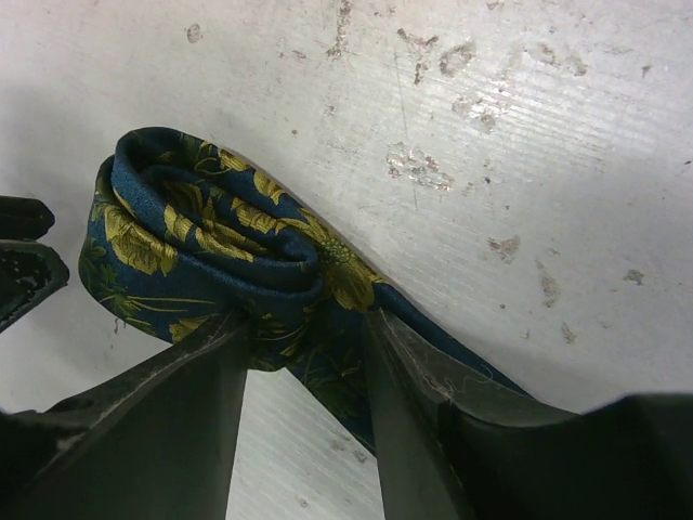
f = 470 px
Q1. From the camera, how far is point (x=423, y=86)? Report lengths in centimetres. Just the number.
A1. 14.2

Q2. What distance separates point (x=259, y=322) from the camera? Report lengths in centimetres. Just the number.
A2. 14.1

Q3. Measure point (x=259, y=322) to point (x=650, y=112), straight line. Report lengths in centimetres. Just the number.
A3. 11.8

Q4. Give the depth of point (x=156, y=254) relative to the camera. Report lengths in centimetres. Just the number.
A4. 13.3

